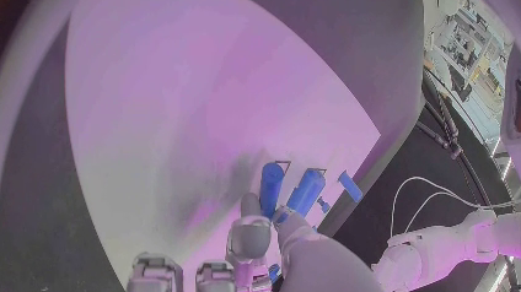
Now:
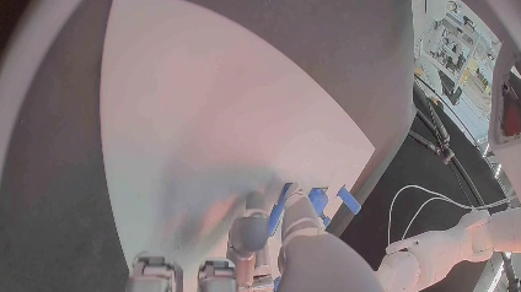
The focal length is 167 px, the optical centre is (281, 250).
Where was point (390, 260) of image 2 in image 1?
[391, 253]
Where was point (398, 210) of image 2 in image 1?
[402, 201]
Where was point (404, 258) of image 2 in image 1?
[407, 252]
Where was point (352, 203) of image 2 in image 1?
[354, 190]
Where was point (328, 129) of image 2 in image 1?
[327, 105]
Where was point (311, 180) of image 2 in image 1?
[307, 161]
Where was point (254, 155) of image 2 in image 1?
[239, 127]
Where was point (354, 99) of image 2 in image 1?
[357, 76]
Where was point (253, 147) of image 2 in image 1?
[237, 119]
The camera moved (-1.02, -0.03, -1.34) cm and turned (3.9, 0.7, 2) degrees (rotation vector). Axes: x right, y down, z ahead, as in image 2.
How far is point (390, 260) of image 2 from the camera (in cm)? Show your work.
In image 1: (391, 253)
Lens distortion: too large to triangulate
Depth by eye: about 34.4 cm
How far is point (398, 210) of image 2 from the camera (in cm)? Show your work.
In image 1: (402, 201)
Lens distortion: too large to triangulate
Depth by eye: about 63.5 cm
